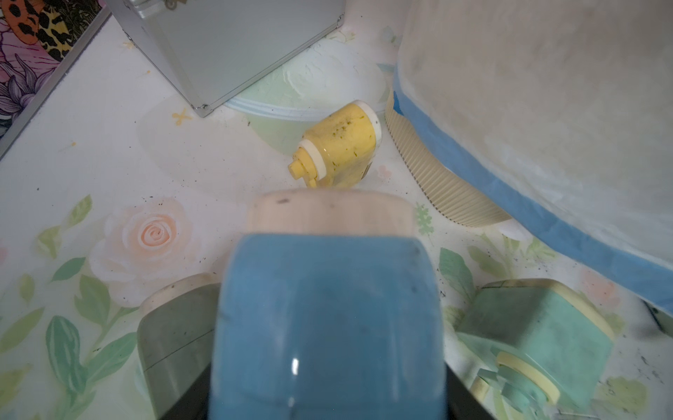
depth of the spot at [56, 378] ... 0.20 meters
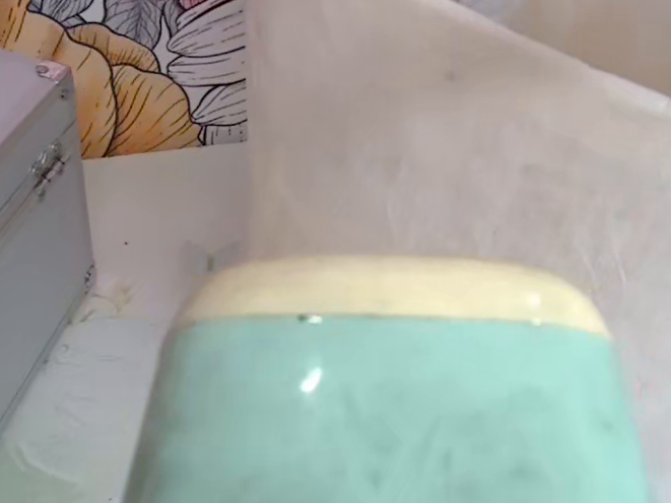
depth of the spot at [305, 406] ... 0.07 meters
